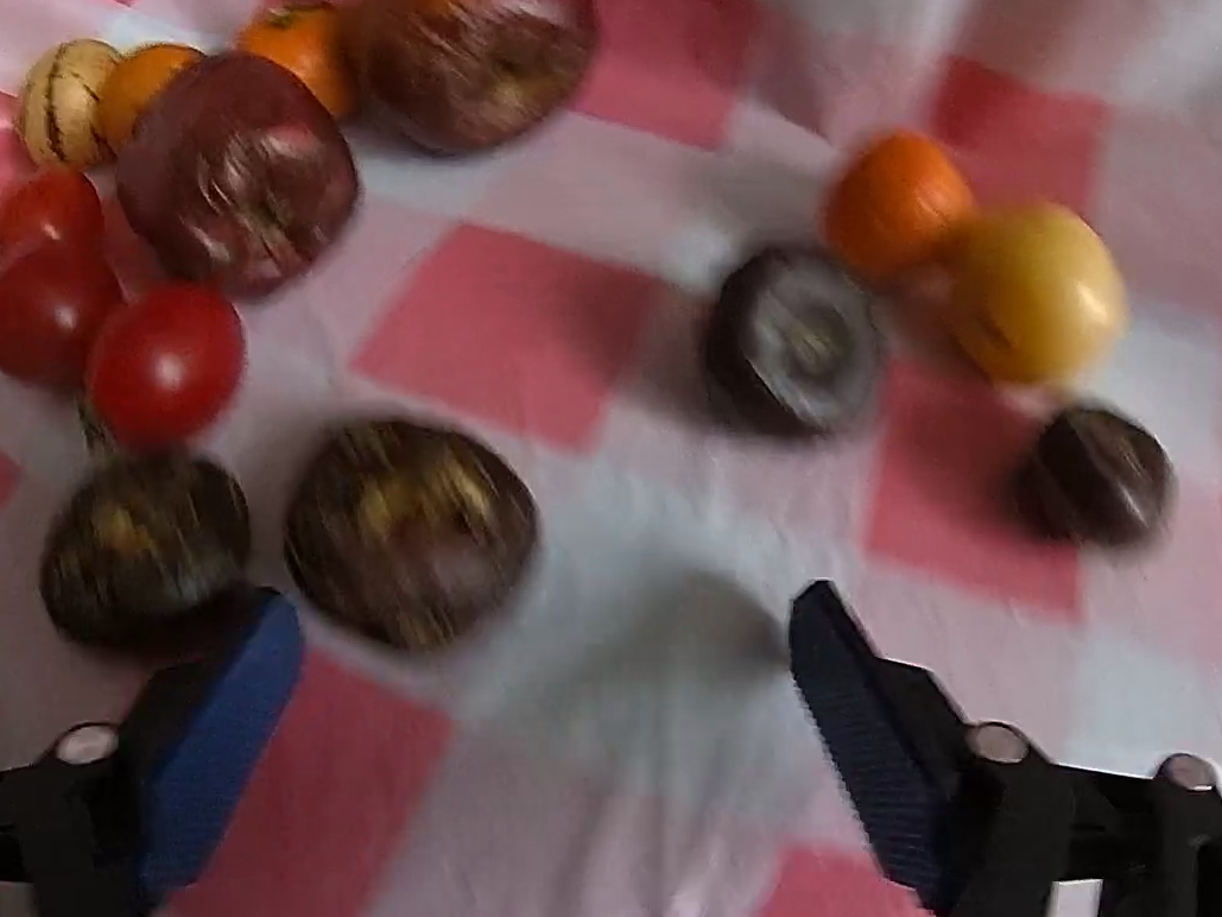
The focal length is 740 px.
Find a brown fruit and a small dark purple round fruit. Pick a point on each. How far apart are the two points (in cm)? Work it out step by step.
Brown fruit: at (476, 32), depth ~ 16.0 cm
Small dark purple round fruit: at (411, 531), depth ~ 11.0 cm
Difference in the image plane ~ 10.9 cm
Depth difference = 16.0 - 11.0 = 5.0 cm
Distance = sqrt(difference in the image plane**2 + depth difference**2) = sqrt(10.9**2 + 5.0**2) = 12.0 cm
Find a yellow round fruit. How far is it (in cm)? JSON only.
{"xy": [1037, 296], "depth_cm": 13.1}
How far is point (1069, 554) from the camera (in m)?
0.130
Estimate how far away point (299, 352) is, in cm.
15.9
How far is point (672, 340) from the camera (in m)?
0.162
